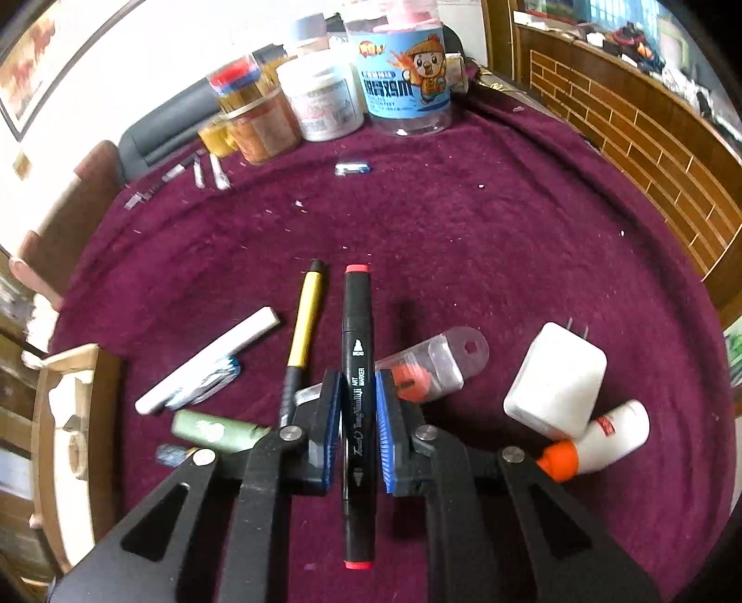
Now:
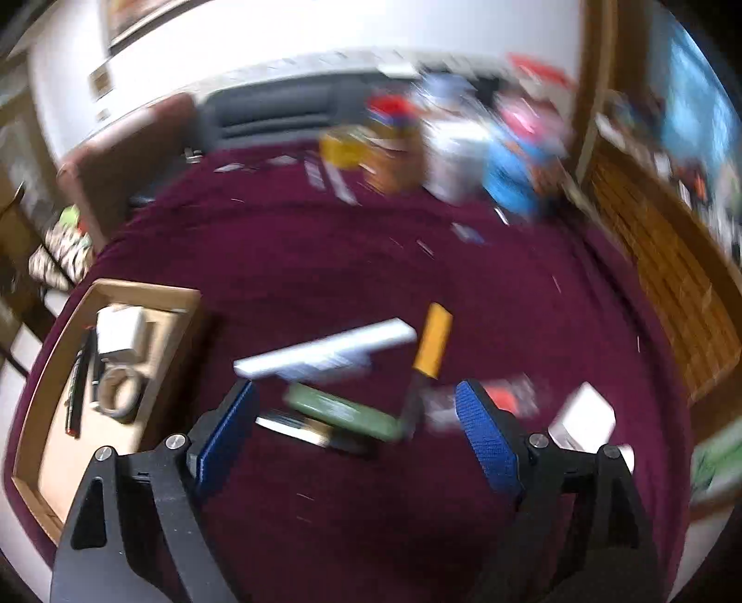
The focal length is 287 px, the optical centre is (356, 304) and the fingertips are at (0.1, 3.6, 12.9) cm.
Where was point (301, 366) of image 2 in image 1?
[181, 390]
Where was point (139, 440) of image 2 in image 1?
[89, 495]
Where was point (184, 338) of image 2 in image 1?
[94, 392]
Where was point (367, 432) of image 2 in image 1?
[231, 448]
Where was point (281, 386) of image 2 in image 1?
[170, 417]
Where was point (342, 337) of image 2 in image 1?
[213, 346]
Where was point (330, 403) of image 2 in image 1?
[201, 425]
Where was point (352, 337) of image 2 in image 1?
[220, 343]
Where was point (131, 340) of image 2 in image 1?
[75, 406]
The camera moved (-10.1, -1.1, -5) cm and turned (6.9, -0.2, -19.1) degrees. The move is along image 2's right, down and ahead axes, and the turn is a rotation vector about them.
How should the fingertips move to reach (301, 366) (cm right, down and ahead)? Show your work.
In image 1: (181, 390)
Lens distortion: too large to triangulate
Estimated depth ≈ 21.5 cm
Right of the camera ≈ -4.3 cm
Down from the camera ≈ 4.8 cm
Offset = (right, down, depth) - fingertips = (-4.3, 4.8, 21.5) - (0.1, 3.6, 12.9) = (-4.4, 1.2, 8.6) cm
If I closed now, would that point be between the fingertips? no
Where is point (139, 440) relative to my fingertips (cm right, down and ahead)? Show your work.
In image 1: (89, 495)
Lens distortion: too large to triangulate
Estimated depth ≈ 14.4 cm
Right of the camera ≈ -15.6 cm
Down from the camera ≈ 9.8 cm
Offset = (right, down, depth) - fingertips = (-15.6, 9.8, 14.4) - (0.1, 3.6, 12.9) = (-15.7, 6.2, 1.5) cm
If I closed now, would that point be between the fingertips? no
